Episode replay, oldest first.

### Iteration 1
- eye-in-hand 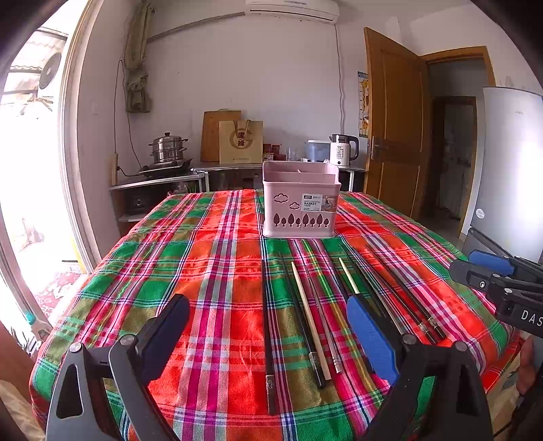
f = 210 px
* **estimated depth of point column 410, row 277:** 27.7 cm.
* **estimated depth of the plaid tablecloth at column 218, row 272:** 30.0 cm.
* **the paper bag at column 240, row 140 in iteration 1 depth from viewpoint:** 133.7 cm.
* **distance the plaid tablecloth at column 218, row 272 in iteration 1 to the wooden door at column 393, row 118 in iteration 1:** 168.1 cm.

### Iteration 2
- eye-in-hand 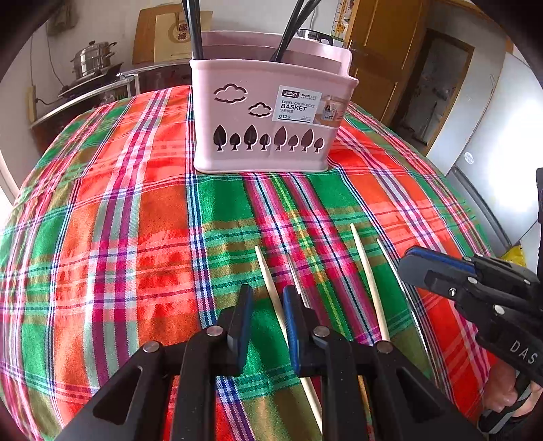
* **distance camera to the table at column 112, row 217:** 13.9 cm.

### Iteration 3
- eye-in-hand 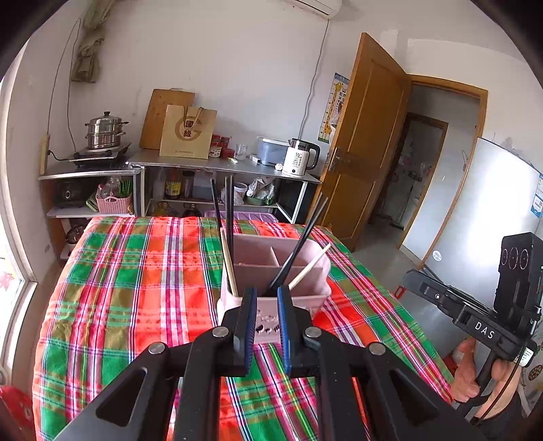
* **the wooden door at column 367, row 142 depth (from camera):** 135.2 cm.

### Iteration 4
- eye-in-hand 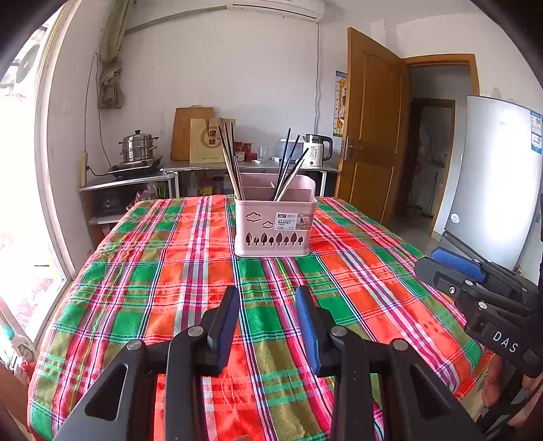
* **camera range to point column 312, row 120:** 160.6 cm.
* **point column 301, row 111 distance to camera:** 154.6 cm.
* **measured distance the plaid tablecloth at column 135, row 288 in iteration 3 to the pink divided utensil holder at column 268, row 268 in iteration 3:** 24.6 cm.
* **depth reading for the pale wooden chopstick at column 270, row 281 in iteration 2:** 13.3 cm.
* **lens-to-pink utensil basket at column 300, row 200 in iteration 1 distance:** 37.6 cm.
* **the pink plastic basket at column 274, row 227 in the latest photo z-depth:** 37.1 cm.
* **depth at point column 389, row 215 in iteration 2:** 19.1 cm.
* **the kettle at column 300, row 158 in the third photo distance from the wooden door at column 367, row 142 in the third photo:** 62.1 cm.
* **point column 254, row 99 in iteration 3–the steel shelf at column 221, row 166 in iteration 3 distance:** 66.9 cm.
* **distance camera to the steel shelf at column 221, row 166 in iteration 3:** 110.6 cm.
